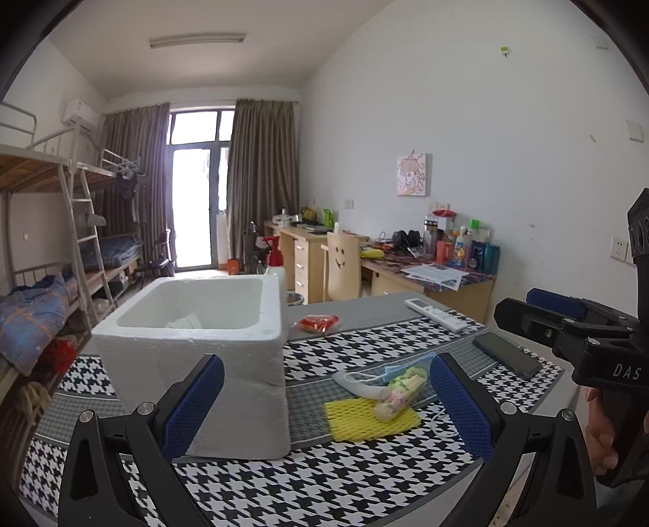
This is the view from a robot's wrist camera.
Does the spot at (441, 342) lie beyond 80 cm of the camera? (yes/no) No.
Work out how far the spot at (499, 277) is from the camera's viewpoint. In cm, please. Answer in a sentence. The depth of the spot at (499, 277) is 106.7 cm.
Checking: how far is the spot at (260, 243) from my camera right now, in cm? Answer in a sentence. The spot at (260, 243) lies at roughly 324.9 cm from the camera.
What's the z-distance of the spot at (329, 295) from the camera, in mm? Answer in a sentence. The z-distance from the camera to the spot at (329, 295) is 1627 mm.
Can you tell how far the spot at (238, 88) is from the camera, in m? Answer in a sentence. The spot at (238, 88) is at a depth of 2.952 m.
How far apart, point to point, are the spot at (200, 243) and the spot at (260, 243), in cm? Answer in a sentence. In the real scene, the spot at (200, 243) and the spot at (260, 243) are separated by 118.9 cm, point to point.
